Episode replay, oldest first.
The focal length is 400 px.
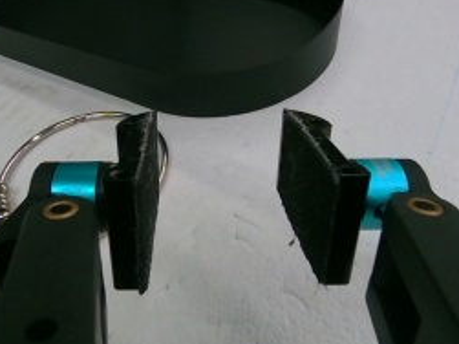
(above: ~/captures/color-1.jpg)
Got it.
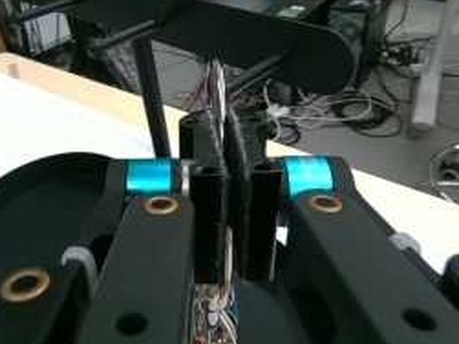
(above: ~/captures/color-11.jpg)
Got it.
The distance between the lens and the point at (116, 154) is 40.2 cm.
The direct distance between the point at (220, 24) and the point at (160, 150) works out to 12.2 cm.
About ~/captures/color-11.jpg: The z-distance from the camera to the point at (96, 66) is 140.1 cm.
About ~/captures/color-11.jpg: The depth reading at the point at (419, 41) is 194.0 cm.
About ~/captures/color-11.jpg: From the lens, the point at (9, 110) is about 47.9 cm away.
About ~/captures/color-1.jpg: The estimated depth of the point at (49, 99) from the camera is 23.8 cm.
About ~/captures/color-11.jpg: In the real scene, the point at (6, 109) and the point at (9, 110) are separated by 1.1 cm, point to point.
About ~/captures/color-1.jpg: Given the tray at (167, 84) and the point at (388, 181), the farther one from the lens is the tray at (167, 84).
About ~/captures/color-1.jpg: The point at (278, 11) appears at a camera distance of 28.0 cm.
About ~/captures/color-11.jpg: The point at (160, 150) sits 26.8 cm from the camera.
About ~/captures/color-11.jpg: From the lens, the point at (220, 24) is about 16.5 cm away.
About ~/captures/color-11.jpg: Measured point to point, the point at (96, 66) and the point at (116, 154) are 112.6 cm apart.
